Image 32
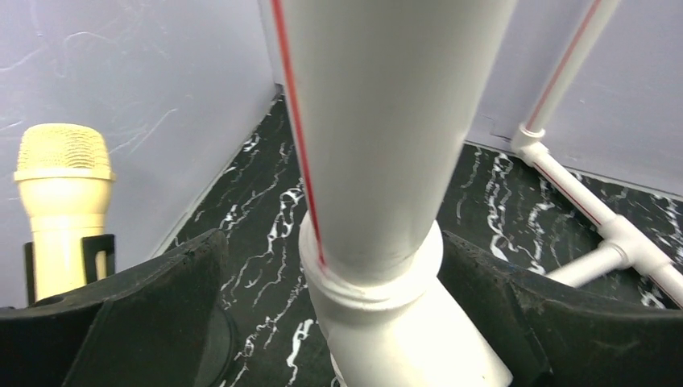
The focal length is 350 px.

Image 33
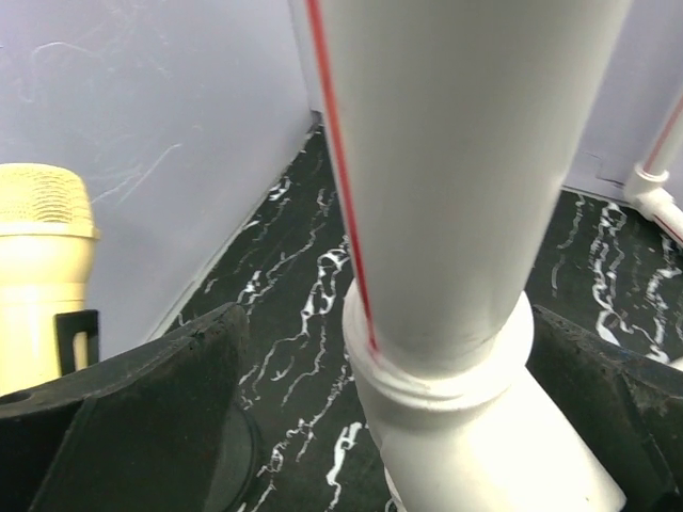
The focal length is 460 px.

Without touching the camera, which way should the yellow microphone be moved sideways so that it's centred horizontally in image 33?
Right.

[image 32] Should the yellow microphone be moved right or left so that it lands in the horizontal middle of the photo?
Right.

